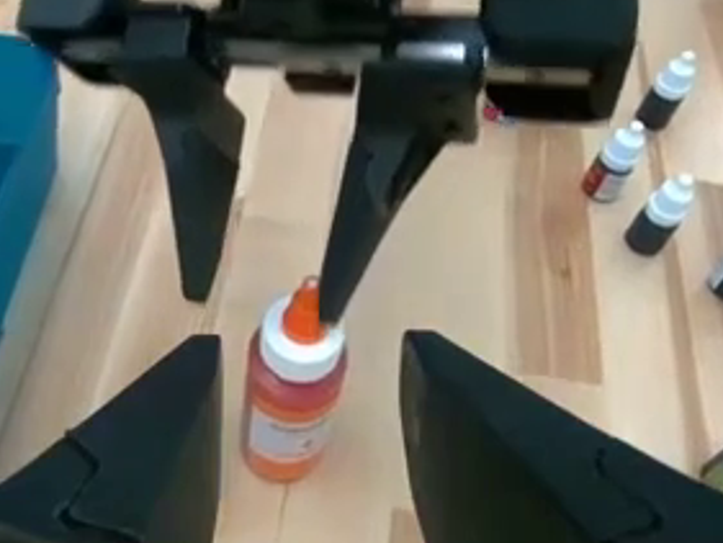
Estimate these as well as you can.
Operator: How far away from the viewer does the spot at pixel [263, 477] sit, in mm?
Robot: About 340mm.
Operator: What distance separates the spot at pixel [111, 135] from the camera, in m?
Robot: About 0.438m.
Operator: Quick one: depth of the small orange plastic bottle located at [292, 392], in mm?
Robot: About 273mm.
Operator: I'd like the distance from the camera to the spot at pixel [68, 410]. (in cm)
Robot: About 34.6cm.
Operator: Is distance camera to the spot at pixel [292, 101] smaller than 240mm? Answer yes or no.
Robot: No.
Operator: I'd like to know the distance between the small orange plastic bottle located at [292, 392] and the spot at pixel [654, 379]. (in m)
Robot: About 0.201m.
